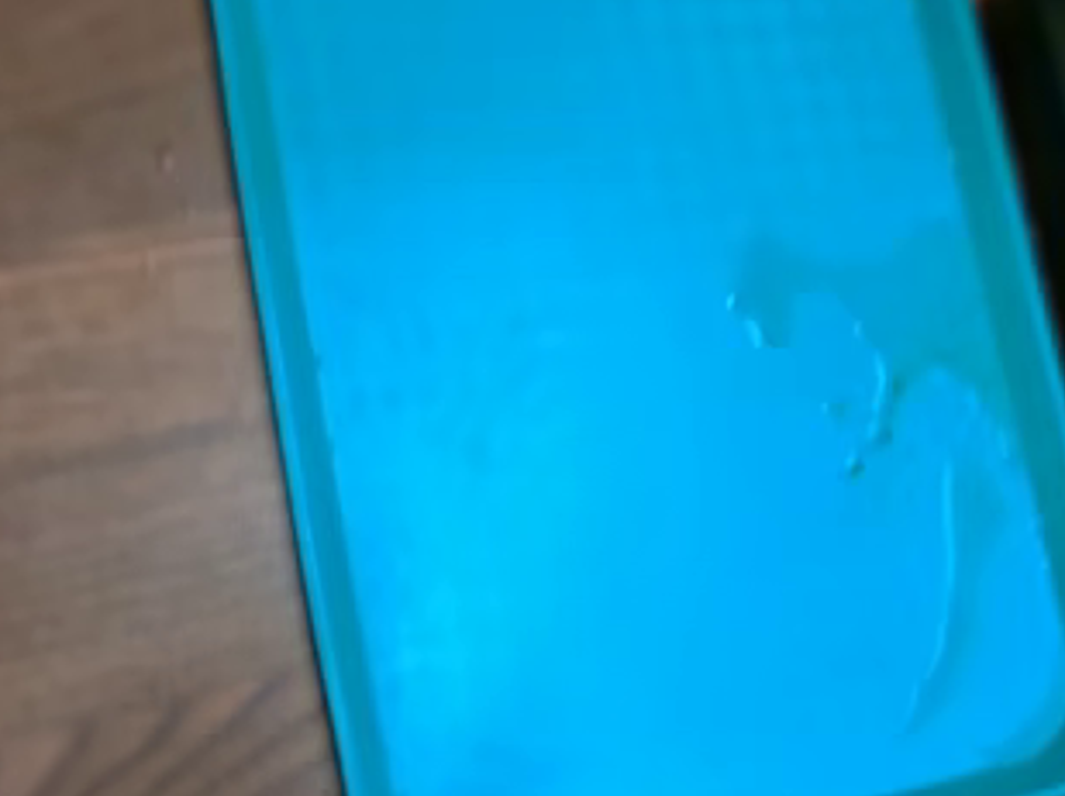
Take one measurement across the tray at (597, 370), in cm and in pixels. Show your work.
True span: about 30.6 cm
Edge pixels: (273, 421), (1033, 266)
Span in the image = sqrt((1033 - 273)^2 + (421 - 266)^2) = 776 px
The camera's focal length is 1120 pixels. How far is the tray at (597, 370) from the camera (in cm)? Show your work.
Depth = focal length * true span / span in the image = 1120 * 30.6 / 776 = 44.2 cm
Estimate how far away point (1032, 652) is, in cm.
44.3
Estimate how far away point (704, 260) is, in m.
0.436
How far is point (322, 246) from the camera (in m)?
0.405
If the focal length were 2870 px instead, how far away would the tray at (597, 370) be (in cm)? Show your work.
Depth = focal length * true span / span in the image = 2870 * 30.6 / 776 = 113.2 cm
